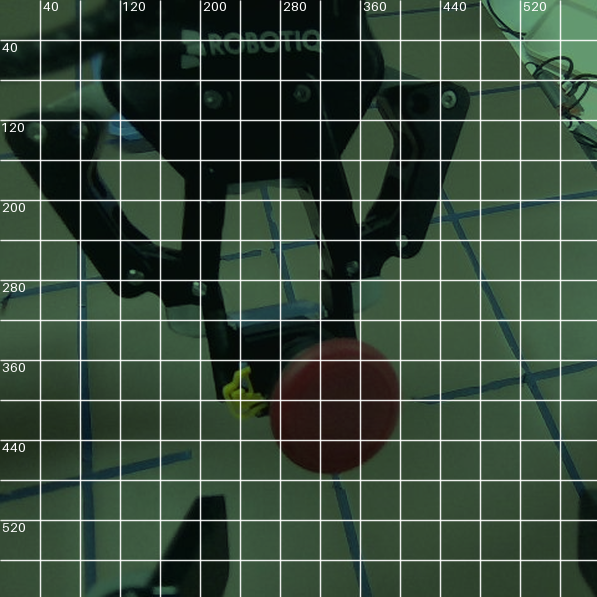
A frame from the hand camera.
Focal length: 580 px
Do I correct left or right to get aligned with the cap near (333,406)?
Left
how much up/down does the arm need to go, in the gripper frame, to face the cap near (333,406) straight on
28 millimeters up
